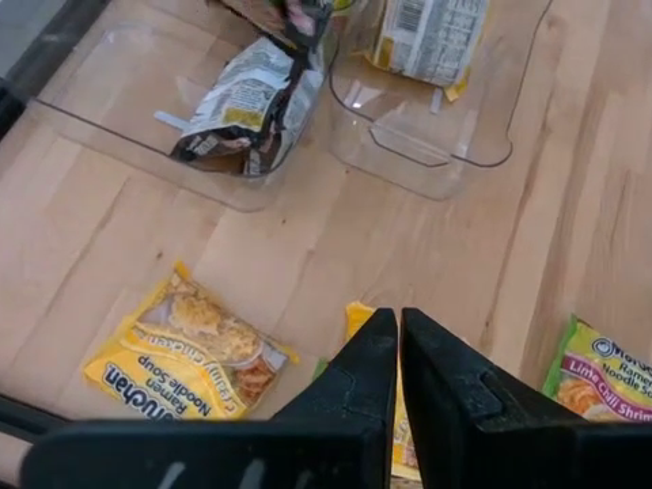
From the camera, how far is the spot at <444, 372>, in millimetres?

71 millimetres.

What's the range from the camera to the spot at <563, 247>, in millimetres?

461 millimetres.

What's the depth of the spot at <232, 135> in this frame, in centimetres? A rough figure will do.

36 centimetres.

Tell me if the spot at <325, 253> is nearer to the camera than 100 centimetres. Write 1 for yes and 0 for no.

1

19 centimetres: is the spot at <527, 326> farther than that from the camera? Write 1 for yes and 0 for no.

1

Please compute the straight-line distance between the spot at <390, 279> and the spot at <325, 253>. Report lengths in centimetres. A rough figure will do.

7 centimetres.

